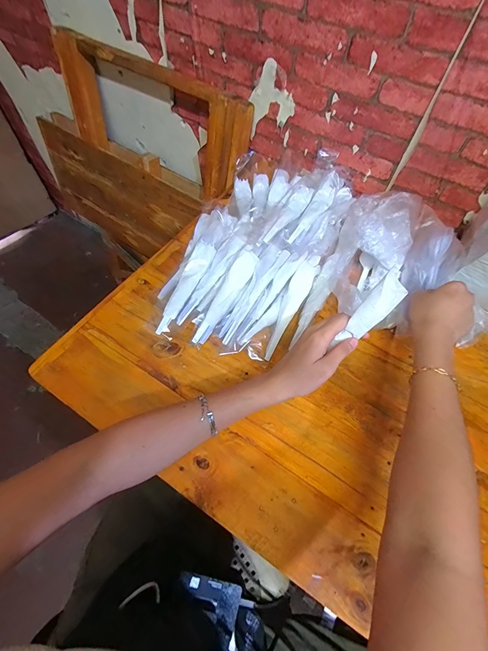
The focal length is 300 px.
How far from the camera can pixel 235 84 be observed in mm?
586

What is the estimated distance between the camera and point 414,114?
0.462 meters

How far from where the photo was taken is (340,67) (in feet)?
1.527

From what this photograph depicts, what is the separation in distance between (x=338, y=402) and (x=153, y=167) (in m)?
0.752

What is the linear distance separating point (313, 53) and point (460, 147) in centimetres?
27.3

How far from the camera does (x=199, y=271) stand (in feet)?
1.486

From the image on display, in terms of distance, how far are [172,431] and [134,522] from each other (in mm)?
281

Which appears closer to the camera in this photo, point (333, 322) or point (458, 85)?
point (333, 322)

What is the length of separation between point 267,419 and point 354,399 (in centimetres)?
12.2

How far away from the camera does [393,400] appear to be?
15.69 inches

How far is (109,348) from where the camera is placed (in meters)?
0.409

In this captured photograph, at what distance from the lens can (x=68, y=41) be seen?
2.139ft

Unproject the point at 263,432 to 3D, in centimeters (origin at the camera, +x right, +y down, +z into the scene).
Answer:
(2.4, 13.3, 37.1)

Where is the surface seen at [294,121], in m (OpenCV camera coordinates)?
(0.095, -0.385, 0.563)

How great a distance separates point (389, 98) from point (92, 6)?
669 millimetres

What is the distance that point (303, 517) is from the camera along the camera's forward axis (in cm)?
32.9

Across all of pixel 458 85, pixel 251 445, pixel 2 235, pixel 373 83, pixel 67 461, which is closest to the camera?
pixel 67 461

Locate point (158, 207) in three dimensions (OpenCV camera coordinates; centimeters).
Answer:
(-23.8, -32.8, 82.9)

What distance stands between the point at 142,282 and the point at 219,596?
0.422m

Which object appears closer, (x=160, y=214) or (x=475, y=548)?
(x=475, y=548)

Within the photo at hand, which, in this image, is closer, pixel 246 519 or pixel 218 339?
pixel 246 519

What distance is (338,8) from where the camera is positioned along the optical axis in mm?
417

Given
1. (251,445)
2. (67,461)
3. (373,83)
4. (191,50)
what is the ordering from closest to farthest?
(67,461), (251,445), (373,83), (191,50)
